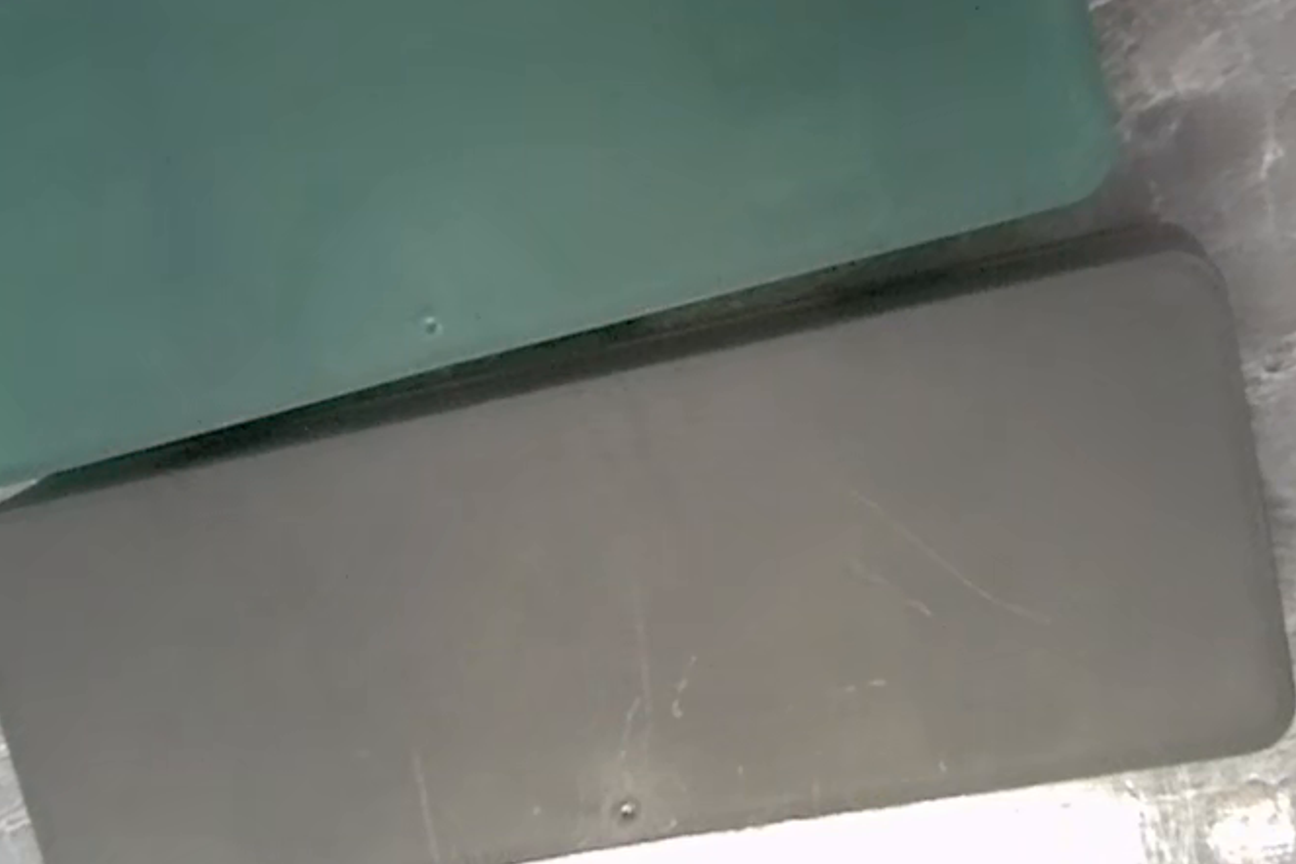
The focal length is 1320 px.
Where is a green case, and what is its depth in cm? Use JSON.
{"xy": [651, 45], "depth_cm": 17.3}
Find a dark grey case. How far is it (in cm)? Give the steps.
Pixel: (872, 558)
Edge pixels: (9, 745), (1258, 484)
Apparent size = sqrt((1258 - 9)**2 + (745 - 484)**2) = 1276 px
Real size ~ 18.8 cm
Distance from the camera = focal length * real size / apparent size = 1320 * 18.8 / 1276 = 19.4 cm
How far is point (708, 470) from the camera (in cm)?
18.1
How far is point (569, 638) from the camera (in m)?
0.188
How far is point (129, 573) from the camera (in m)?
0.195
